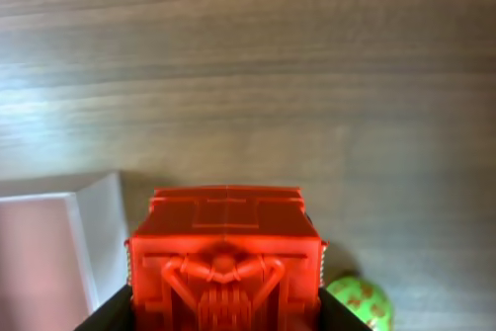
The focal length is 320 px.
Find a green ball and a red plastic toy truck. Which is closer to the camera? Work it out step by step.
Green ball: at (359, 294), depth ≈ 28.9 cm
Red plastic toy truck: at (225, 245), depth ≈ 7.3 cm
Comparison: 7.3 < 28.9
Closer to the camera: red plastic toy truck
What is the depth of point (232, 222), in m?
0.08
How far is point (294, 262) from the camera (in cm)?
7.3
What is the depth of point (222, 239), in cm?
7.3
